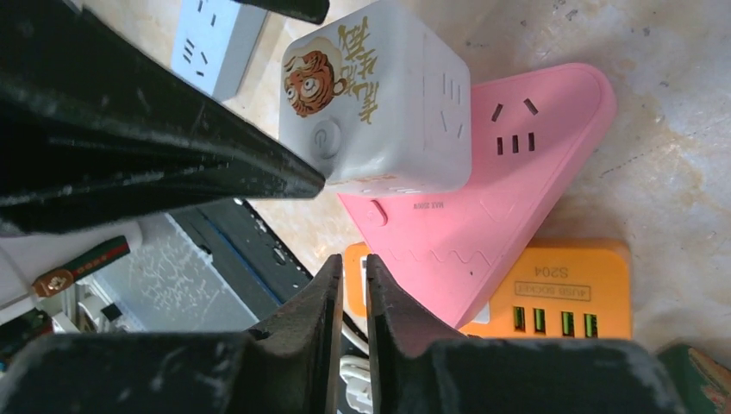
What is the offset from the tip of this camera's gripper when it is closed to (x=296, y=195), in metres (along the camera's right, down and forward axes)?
(-0.019, -0.025, -0.028)

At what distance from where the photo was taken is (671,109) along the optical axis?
152 millimetres

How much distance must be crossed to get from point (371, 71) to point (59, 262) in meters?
0.45

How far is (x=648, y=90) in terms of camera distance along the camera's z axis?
0.15 m

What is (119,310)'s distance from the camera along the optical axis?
674 mm

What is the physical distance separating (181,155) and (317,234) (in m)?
0.22

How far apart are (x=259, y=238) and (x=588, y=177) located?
10.77 inches

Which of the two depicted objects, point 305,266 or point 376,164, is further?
point 305,266

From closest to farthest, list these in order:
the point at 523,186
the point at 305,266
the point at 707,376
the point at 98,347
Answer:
the point at 98,347 → the point at 523,186 → the point at 707,376 → the point at 305,266

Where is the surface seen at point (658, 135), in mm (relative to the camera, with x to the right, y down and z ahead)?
(125, -32, 158)

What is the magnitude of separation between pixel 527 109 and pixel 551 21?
0.04m

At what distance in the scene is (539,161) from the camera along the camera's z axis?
14.9 centimetres

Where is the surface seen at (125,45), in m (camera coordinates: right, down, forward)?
(-0.041, -0.028, 0.062)

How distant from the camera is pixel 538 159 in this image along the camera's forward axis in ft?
0.49

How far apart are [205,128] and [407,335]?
0.198 ft

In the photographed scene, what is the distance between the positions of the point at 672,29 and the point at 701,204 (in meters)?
0.07

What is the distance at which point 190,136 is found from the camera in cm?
7.5

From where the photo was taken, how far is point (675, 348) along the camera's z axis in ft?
0.62

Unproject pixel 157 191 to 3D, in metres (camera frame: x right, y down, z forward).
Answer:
(-0.061, -0.005, 0.108)

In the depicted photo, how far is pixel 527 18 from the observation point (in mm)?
165

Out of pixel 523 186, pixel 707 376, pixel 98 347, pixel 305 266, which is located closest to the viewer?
pixel 98 347

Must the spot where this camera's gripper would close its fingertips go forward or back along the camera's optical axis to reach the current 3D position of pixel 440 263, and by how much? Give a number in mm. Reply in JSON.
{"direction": "forward", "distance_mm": 26}

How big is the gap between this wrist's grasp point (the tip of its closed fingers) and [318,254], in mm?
170

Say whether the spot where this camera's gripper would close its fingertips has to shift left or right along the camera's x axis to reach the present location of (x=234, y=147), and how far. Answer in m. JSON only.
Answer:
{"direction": "left", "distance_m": 0.027}

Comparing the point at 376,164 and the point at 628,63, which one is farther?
the point at 628,63

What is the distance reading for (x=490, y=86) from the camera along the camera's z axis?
0.522ft
